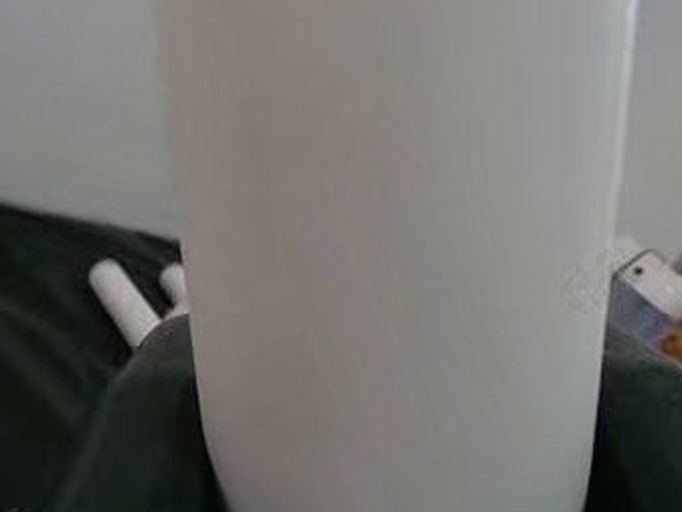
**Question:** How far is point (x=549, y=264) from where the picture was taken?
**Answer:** 0.058 m from the camera.

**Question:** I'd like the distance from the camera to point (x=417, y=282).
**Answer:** Estimated at 0.056 m.

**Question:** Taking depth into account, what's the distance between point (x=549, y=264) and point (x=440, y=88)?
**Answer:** roughly 0.015 m

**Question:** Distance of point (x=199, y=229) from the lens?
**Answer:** 0.061 m from the camera.

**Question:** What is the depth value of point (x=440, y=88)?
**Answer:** I'd say 0.054 m.

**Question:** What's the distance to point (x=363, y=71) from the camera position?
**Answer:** It's about 0.054 m away.

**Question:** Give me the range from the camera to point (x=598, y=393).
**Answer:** Maybe 0.066 m.

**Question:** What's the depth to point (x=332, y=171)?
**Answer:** Maybe 0.055 m.

